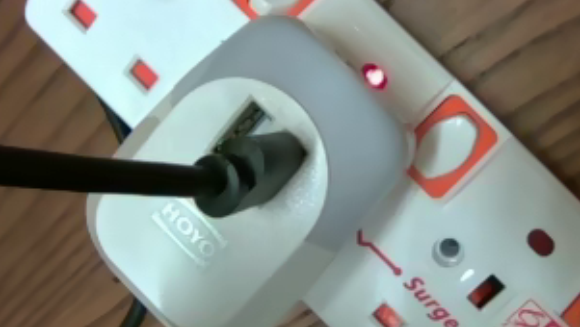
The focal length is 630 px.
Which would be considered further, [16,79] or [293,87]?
[16,79]

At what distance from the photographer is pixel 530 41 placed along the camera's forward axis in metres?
0.157

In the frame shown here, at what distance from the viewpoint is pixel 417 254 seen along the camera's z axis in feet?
0.472

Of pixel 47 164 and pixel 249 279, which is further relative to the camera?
pixel 249 279

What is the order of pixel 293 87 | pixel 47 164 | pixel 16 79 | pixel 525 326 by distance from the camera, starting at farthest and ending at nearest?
pixel 16 79 > pixel 525 326 > pixel 293 87 > pixel 47 164

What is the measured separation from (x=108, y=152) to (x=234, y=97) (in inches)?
3.52

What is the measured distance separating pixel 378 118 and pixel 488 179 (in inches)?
1.51

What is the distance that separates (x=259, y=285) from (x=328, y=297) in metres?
0.039

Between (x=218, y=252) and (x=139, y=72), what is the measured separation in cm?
6.0

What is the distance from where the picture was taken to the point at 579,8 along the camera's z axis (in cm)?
15.3

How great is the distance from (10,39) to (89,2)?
53 millimetres

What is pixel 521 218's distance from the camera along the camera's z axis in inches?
5.42

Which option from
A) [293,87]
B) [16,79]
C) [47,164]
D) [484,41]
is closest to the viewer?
[47,164]

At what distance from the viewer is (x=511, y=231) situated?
13.8 cm

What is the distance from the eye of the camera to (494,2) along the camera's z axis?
0.159 m

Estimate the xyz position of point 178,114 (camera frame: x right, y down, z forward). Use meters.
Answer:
(-0.020, -0.009, 0.122)

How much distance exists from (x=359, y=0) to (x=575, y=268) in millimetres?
80

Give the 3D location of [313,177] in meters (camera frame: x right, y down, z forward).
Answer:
(0.005, 0.003, 0.114)

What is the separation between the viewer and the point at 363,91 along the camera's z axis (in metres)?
0.117

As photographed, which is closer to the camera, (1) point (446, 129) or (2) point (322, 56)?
(2) point (322, 56)

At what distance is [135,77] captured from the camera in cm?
16.2

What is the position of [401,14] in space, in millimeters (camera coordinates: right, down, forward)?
(30, -39, 167)

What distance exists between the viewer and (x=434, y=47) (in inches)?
6.50
